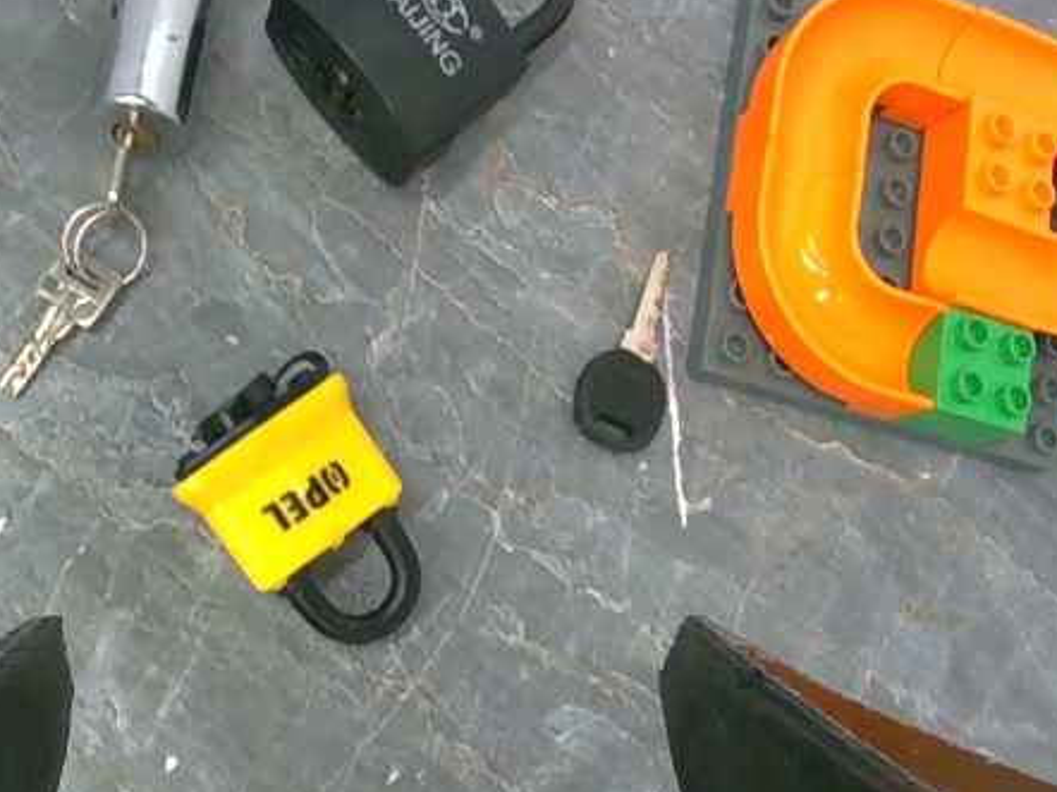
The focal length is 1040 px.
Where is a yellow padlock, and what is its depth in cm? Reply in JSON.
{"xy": [297, 498], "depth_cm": 24.5}
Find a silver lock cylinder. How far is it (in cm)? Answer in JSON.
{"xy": [161, 39], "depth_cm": 25.0}
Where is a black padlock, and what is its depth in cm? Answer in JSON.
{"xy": [424, 39], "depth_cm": 26.5}
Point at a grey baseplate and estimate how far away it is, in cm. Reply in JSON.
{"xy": [723, 254], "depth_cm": 30.1}
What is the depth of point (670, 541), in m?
0.298
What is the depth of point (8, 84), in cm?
26.5
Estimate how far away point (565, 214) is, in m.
0.301
